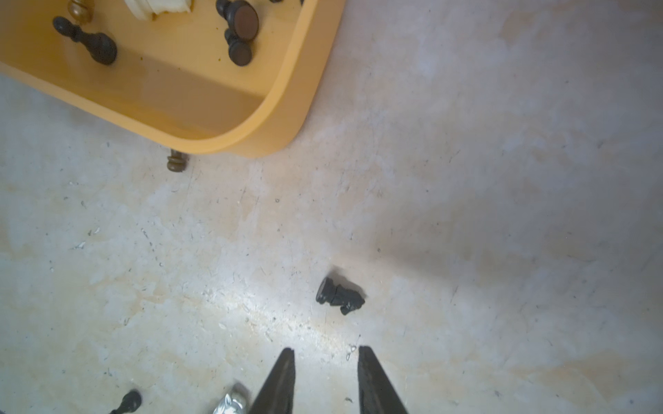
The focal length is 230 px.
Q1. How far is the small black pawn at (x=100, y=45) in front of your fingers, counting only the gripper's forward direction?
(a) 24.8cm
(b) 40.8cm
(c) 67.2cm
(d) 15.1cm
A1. d

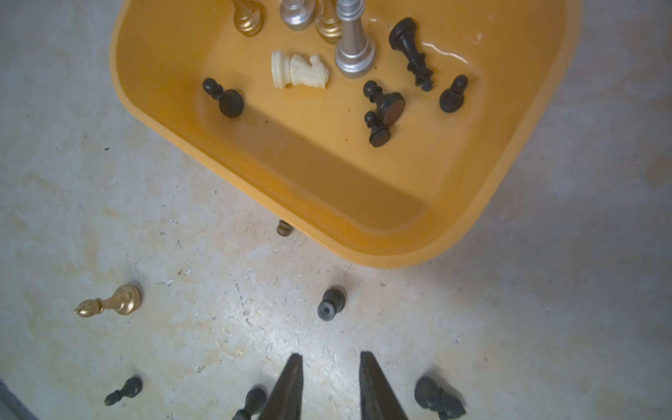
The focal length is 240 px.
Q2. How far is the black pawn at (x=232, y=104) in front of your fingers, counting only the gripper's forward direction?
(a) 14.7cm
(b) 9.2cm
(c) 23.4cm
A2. a

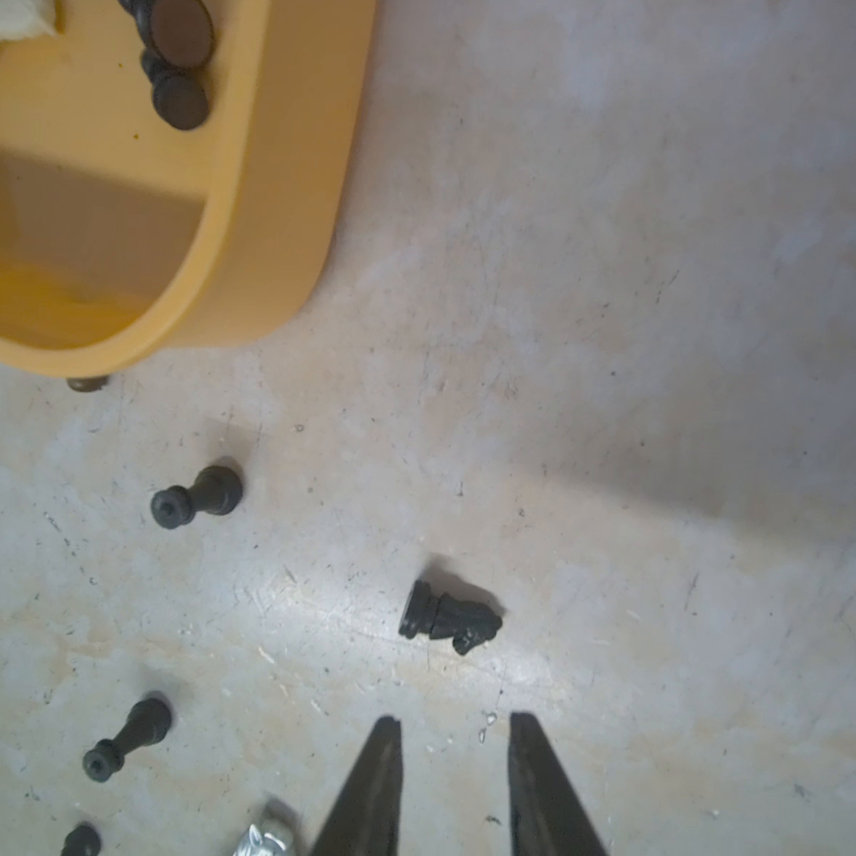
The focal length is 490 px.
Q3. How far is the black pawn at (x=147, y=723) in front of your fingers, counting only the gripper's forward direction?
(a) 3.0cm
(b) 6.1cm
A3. b

